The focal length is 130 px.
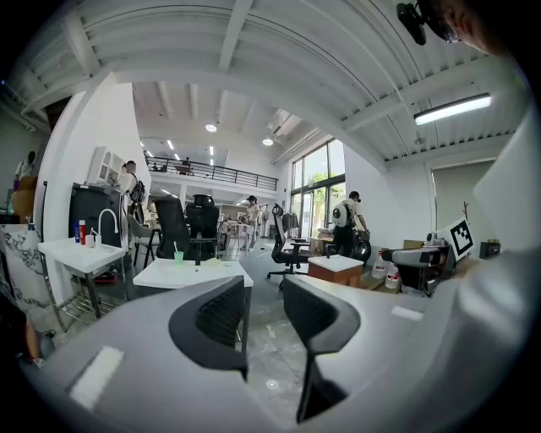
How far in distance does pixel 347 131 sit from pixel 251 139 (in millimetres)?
6386

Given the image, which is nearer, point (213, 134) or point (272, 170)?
point (213, 134)

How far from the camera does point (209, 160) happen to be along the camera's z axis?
641.4 cm

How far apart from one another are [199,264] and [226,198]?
259.15 inches

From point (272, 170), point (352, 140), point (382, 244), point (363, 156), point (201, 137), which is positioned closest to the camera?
point (352, 140)

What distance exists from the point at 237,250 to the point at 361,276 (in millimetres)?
2899

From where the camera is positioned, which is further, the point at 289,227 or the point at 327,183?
the point at 289,227

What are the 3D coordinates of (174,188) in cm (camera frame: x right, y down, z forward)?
(-468.1, -130.1, 554.8)

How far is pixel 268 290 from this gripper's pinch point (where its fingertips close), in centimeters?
171.1

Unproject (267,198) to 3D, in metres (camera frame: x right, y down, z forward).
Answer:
(0.003, -0.912, 7.365)

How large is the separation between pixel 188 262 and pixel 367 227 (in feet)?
12.900

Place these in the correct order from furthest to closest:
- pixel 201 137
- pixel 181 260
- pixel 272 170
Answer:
pixel 272 170, pixel 201 137, pixel 181 260

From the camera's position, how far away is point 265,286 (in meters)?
1.630

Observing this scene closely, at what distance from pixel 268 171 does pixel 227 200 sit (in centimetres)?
296.5

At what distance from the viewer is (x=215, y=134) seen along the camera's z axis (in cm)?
604.0

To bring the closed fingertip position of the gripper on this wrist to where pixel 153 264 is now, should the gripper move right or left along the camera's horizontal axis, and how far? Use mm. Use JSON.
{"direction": "left", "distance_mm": 829}

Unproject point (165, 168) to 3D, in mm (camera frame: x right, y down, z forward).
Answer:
(-5319, -2359, 5397)

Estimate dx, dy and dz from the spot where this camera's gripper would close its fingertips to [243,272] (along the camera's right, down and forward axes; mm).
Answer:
(-182, 381, 773)

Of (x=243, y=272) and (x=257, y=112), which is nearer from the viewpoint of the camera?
(x=243, y=272)

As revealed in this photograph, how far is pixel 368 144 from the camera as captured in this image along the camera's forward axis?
1.967m

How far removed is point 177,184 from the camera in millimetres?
5414

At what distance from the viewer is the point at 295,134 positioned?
19.503ft

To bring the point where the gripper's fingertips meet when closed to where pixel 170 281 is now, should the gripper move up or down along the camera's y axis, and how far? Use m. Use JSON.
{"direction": "down", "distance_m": 0.324}

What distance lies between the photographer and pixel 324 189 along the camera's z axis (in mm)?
4983

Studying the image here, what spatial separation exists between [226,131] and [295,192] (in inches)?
200.68

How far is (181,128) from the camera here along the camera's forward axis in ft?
17.316

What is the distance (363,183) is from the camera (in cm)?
312.4
